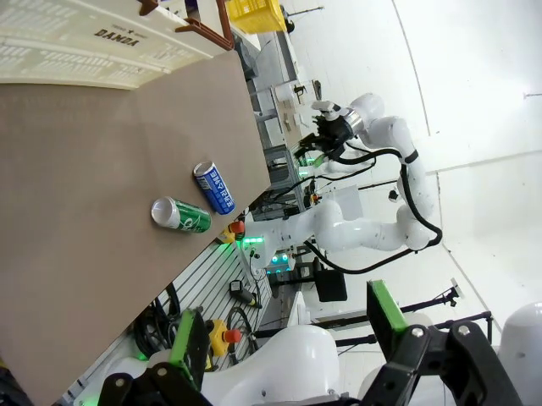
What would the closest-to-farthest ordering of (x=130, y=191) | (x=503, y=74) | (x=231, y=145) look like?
(x=130, y=191)
(x=231, y=145)
(x=503, y=74)

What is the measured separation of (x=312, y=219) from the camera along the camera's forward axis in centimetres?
114.7

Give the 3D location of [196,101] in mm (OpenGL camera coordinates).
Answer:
(-216, 311, -748)

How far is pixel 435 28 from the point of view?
139.49 inches

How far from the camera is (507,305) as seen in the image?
277.3 cm

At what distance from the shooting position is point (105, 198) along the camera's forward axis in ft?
1.31

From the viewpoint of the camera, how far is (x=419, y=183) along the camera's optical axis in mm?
907

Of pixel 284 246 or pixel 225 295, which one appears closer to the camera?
pixel 225 295

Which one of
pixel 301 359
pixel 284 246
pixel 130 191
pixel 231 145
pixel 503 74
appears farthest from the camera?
pixel 503 74

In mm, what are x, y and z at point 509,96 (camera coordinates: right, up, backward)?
(3660, 1955, -3563)

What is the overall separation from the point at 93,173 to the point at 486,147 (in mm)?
5252

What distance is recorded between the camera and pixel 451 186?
4.47 meters

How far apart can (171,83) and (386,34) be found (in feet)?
14.66

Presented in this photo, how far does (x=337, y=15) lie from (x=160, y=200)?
471.7cm

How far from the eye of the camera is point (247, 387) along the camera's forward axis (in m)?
0.39

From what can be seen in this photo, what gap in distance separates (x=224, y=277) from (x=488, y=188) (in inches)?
195.14

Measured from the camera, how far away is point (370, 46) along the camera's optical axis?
3982 mm

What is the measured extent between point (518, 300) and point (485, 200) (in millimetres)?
2151

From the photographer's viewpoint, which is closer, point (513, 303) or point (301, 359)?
point (301, 359)

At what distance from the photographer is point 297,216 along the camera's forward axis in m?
1.19

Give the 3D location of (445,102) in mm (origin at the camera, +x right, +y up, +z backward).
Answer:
(2589, 1801, -3990)

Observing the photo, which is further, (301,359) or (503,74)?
(503,74)

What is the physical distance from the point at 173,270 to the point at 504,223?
562.9 cm
